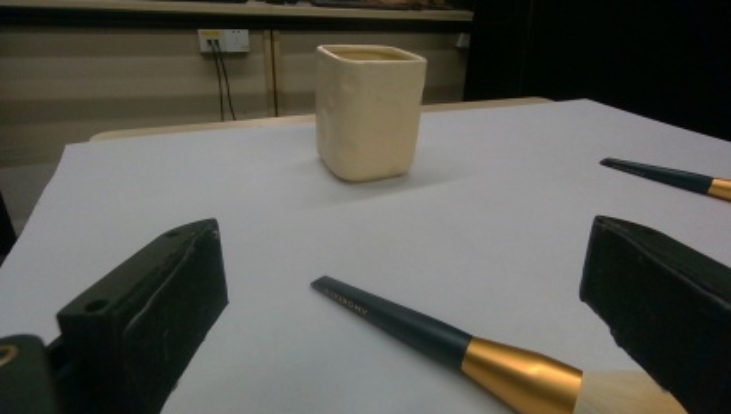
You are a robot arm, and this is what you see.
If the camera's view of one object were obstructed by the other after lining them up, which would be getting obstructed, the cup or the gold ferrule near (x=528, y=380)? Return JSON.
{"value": "the cup"}

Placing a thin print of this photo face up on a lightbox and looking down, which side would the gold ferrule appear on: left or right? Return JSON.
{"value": "right"}

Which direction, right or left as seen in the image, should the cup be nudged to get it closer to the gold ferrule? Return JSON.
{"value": "right"}

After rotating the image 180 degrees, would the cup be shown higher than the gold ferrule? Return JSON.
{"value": "no"}

